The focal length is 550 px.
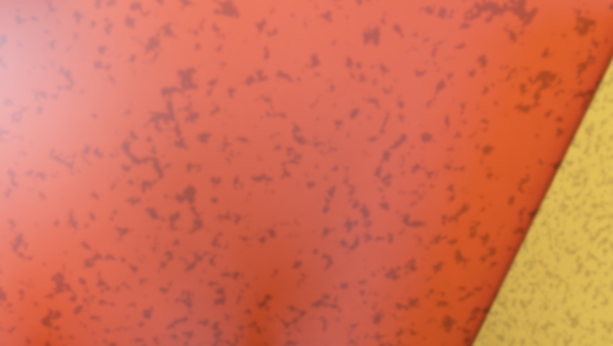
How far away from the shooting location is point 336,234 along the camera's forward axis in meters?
0.100

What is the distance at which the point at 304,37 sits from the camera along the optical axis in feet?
0.286

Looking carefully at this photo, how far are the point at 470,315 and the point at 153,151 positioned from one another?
0.228 ft

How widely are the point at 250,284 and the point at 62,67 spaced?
0.050 meters

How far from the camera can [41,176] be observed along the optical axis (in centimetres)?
8.6

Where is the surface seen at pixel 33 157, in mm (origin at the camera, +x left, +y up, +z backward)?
(44, 3, -84)

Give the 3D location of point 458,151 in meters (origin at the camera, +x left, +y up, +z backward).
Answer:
(-0.025, 0.003, -0.099)

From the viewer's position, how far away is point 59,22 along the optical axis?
3.10 inches

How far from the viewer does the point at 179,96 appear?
0.283ft

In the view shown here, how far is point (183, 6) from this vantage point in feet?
0.269

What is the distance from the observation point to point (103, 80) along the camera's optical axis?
0.083 metres

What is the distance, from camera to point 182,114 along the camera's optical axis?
87mm

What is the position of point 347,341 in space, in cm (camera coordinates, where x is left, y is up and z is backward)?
(-0.8, -3.3, -10.9)

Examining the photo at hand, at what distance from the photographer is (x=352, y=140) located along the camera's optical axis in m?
0.095
